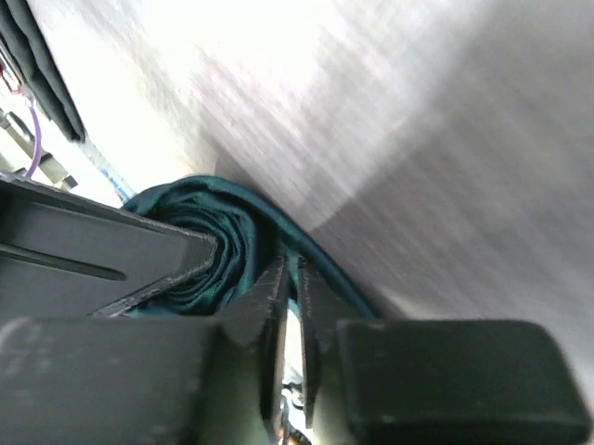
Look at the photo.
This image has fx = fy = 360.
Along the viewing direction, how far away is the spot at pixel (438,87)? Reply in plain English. 61 mm from the camera.
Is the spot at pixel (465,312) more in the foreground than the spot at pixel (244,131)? yes
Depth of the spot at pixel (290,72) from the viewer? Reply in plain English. Estimated at 85 mm.
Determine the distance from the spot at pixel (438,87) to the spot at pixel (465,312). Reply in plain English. About 63 mm apart.
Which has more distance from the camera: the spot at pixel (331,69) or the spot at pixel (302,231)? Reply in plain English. The spot at pixel (302,231) is farther.
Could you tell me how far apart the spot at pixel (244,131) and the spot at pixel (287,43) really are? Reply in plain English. The distance is about 44 mm.
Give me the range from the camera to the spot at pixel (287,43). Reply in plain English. Its depth is about 80 mm.
